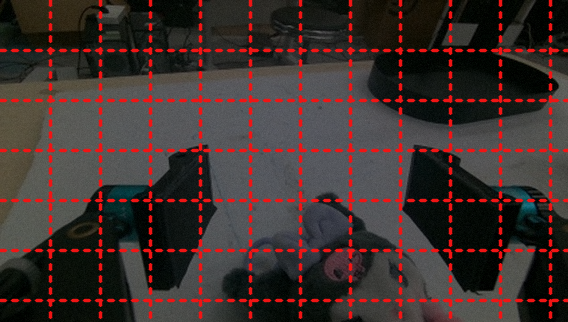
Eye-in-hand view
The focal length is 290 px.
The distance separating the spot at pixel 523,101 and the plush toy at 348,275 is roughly 39.0 centimetres.
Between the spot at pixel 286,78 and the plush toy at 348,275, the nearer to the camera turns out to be the plush toy at 348,275.
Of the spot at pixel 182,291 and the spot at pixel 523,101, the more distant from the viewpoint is the spot at pixel 523,101.
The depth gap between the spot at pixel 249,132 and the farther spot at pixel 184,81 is 8.3 centimetres.
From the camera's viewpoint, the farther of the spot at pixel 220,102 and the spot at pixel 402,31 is the spot at pixel 402,31.
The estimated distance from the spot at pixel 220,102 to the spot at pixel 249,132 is 6.5 centimetres.
